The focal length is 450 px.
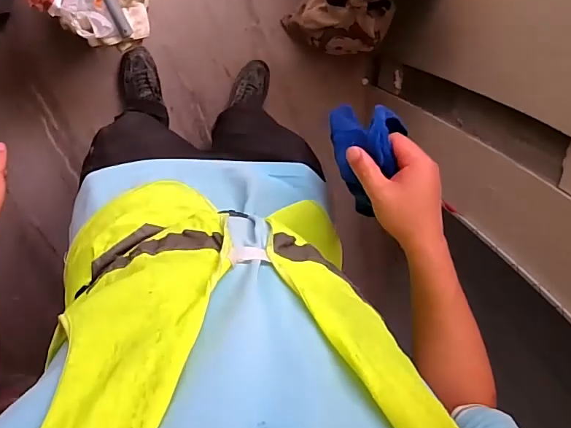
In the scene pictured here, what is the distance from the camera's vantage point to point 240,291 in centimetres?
32.2

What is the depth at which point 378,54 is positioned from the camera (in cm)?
127.5

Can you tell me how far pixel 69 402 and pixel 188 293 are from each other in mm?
118

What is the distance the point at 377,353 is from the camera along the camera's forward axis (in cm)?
29.6

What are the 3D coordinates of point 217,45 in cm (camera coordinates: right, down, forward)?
(-17.7, -46.0, 115.3)

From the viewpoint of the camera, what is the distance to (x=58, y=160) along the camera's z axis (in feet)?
3.708

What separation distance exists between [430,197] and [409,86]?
867mm

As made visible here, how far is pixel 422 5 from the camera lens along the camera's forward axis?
42.86 inches

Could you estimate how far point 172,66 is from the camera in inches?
45.30

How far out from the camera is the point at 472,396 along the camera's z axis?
420mm

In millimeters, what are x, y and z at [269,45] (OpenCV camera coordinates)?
(-34, -467, 1190)

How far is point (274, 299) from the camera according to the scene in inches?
12.77

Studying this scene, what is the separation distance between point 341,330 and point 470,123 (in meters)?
0.860

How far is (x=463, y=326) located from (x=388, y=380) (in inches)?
7.77

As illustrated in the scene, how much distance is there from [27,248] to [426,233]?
1.140 metres

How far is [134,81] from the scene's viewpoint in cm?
108.4

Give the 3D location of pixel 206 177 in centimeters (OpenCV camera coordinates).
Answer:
(-9.8, -4.5, 54.6)
